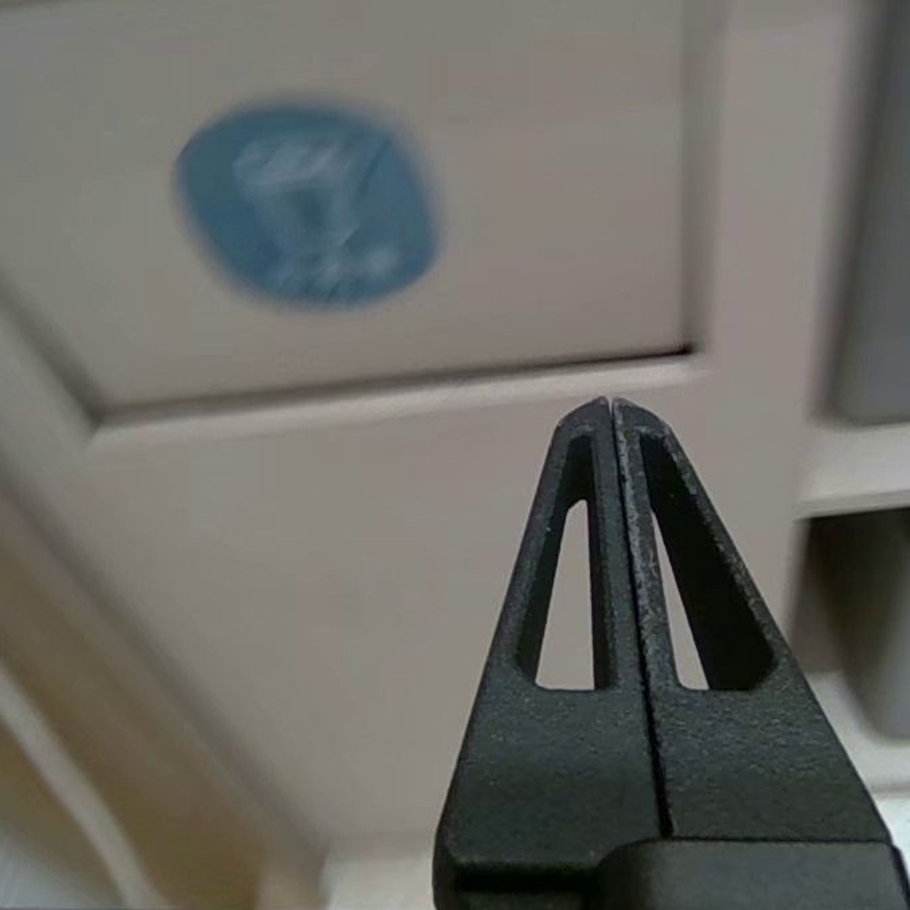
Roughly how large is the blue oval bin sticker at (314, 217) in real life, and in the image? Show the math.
True size ≈ 9.2 cm
Endpoints: (265, 104), (353, 306)
Size in pixels = √((353 − 265)² + (306 − 104)²) = 220 px
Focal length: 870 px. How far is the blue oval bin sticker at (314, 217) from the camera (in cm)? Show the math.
Distance from the camera = focal length × true size / size in pixels = 870 × 9.2 / 220 = 36.4 cm
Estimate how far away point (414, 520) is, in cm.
47.2
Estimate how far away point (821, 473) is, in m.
0.507
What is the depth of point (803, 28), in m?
0.292
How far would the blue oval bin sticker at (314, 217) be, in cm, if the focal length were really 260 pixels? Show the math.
Distance from the camera = focal length × true size / size in pixels = 260 × 9.2 / 220 = 10.9 cm
